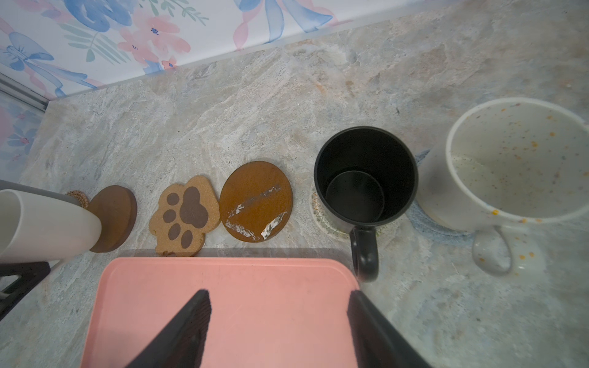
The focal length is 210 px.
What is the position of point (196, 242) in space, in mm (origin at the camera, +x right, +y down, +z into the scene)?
(-128, 82, 313)

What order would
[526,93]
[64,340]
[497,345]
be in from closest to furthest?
[497,345], [526,93], [64,340]

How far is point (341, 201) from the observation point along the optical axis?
0.869ft

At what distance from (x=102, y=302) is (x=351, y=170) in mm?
420

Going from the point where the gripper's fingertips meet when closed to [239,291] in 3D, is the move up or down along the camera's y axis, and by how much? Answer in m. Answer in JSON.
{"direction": "down", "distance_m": 0.084}

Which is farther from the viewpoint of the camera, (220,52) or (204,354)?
(220,52)

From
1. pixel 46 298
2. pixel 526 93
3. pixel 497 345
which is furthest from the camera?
pixel 46 298

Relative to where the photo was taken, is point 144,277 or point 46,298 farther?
point 46,298

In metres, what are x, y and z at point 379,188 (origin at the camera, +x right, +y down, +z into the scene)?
(0.120, 0.005, 0.255)

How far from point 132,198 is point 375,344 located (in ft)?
1.398

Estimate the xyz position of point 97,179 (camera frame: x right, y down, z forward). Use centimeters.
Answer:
(-37.3, -0.9, 41.8)

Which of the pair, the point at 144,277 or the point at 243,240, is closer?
the point at 243,240

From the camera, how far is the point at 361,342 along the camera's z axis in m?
0.081

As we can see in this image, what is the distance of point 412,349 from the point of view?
0.061 metres

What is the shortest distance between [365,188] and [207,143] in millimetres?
273

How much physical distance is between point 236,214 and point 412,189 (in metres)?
0.223

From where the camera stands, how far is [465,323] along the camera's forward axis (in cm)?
20.8

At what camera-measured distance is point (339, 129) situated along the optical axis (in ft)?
1.012

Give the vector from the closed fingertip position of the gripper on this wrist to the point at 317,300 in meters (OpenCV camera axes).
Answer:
(0.043, 0.080, 0.153)

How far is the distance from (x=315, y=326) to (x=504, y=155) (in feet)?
0.845

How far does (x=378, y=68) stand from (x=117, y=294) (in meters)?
0.522

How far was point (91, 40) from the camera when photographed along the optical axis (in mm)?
404

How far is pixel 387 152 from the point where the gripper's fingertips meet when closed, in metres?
0.163

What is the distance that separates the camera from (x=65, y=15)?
0.367 metres

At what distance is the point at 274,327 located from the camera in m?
0.254

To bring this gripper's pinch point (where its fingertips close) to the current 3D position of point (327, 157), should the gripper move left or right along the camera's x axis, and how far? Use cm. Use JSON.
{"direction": "right", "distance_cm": 4.5}

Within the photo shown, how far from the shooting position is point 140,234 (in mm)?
351
